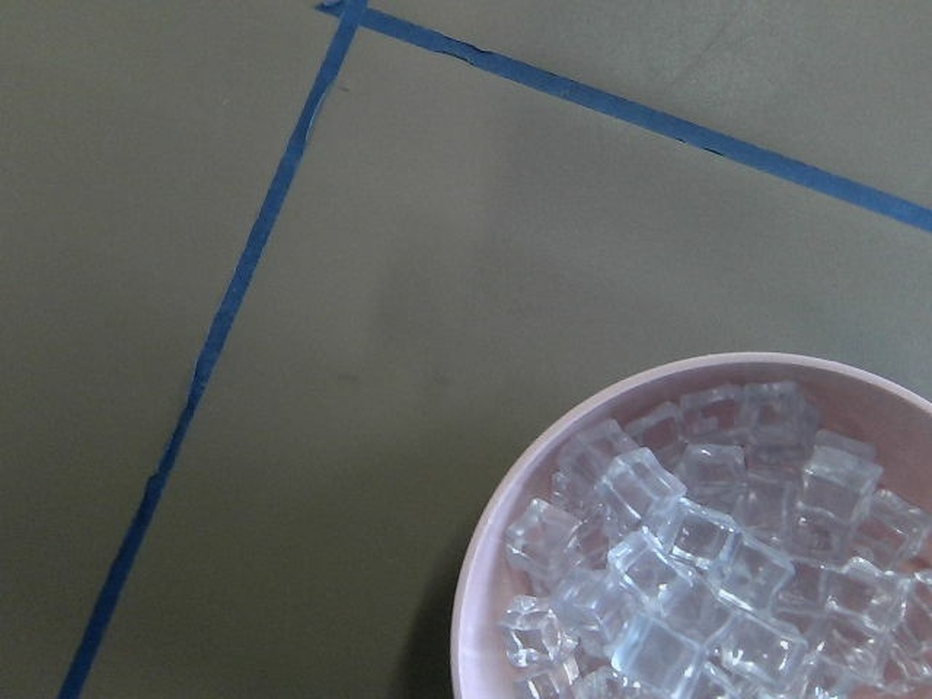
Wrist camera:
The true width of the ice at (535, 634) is 2.5 cm.
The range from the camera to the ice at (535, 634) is 27.3 cm.
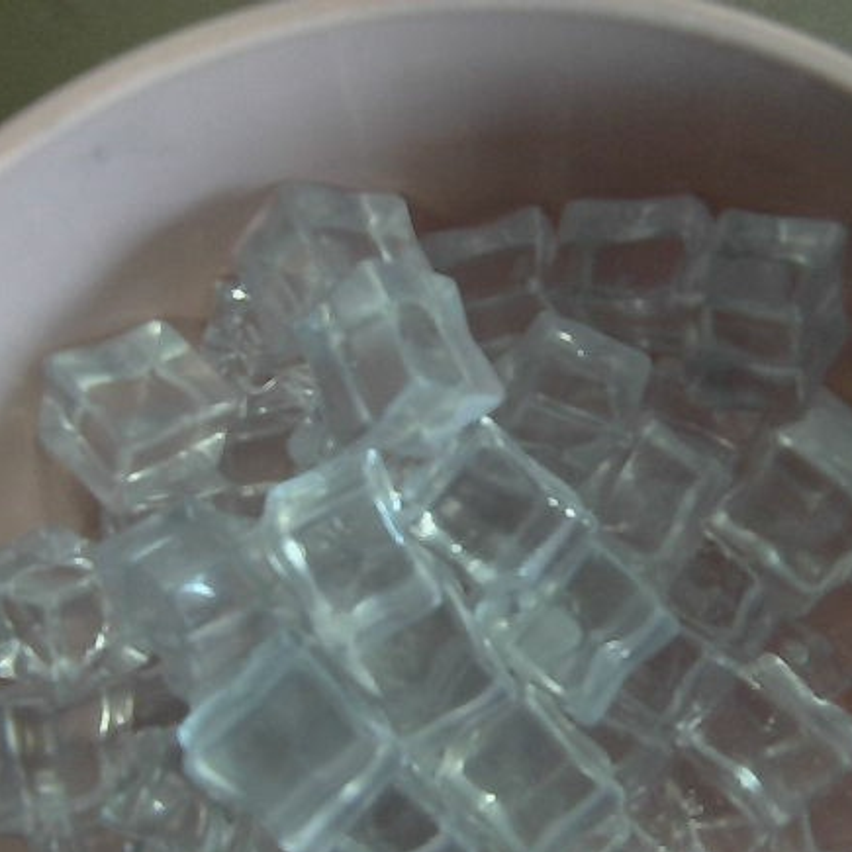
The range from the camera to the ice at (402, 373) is 13.7 cm.
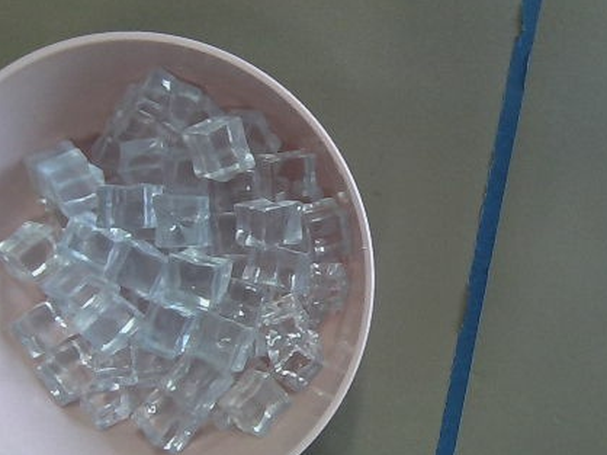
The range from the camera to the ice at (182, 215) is 31.2 cm.
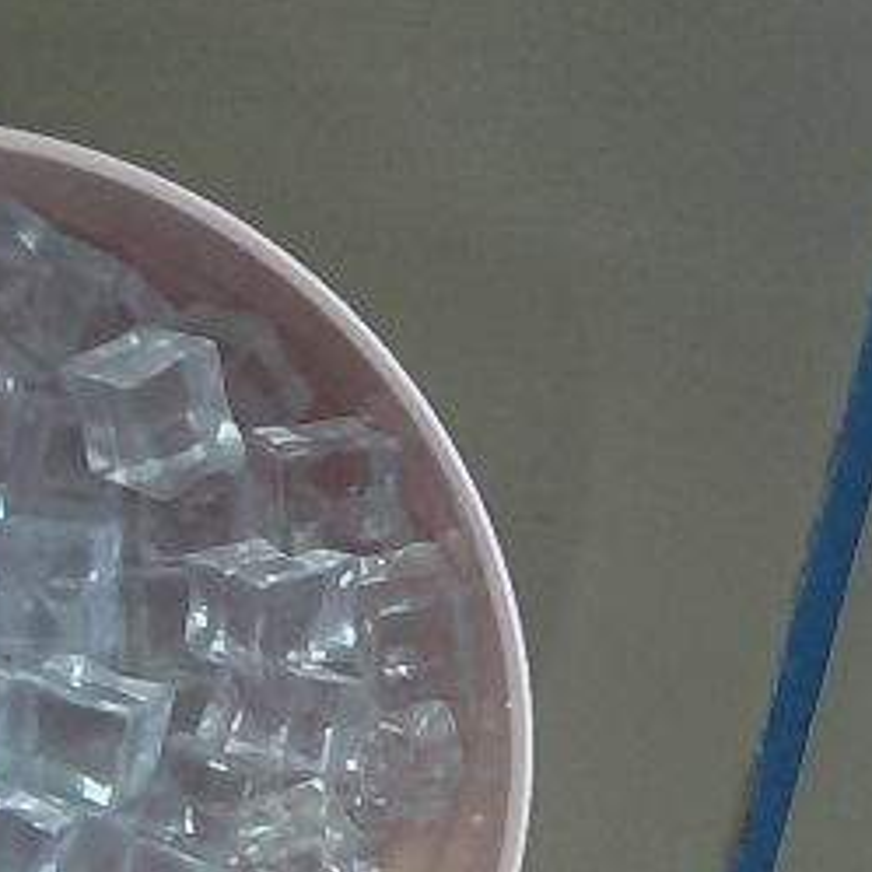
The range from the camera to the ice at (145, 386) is 27.8 cm.
